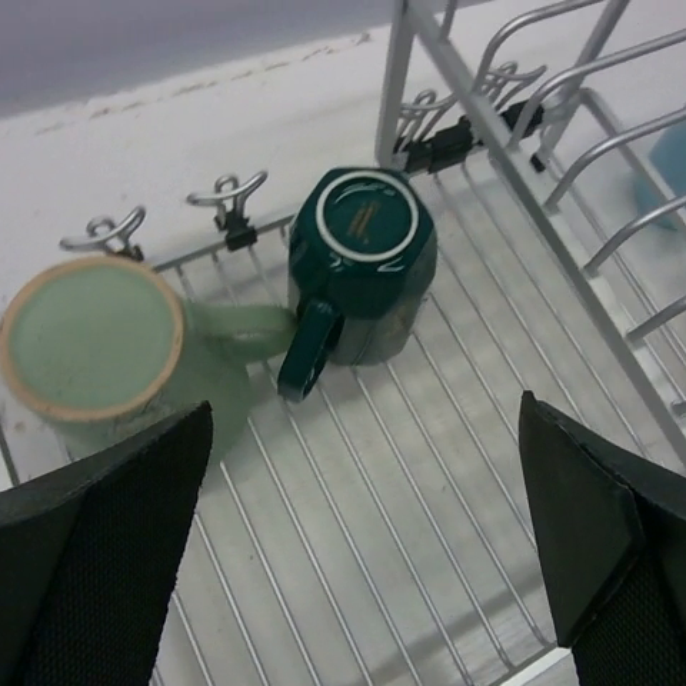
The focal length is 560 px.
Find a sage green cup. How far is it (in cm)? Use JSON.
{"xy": [105, 350], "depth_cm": 22.3}
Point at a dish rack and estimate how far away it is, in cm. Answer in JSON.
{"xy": [362, 549], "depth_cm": 35.8}
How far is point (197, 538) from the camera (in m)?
0.347
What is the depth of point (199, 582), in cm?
33.9
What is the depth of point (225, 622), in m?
0.334
